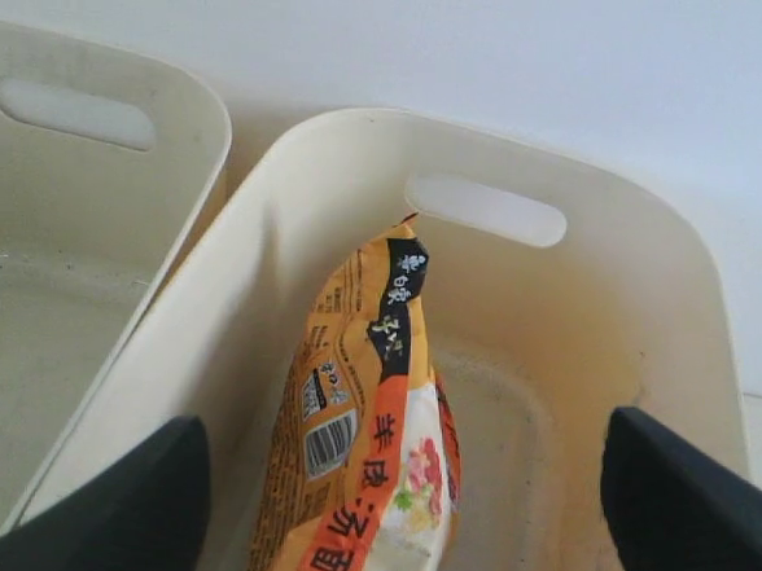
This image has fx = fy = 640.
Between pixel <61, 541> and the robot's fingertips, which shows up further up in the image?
The robot's fingertips are further up in the image.
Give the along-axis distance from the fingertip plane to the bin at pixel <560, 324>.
About 20.1 cm, forward only.
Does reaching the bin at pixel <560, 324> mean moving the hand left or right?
It's right for the bin at pixel <560, 324>.
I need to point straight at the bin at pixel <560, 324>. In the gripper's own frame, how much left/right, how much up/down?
Shift 7.9 cm to the right and 6.3 cm down.
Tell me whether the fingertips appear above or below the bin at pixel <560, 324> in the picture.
In the picture, the fingertips are below the bin at pixel <560, 324>.
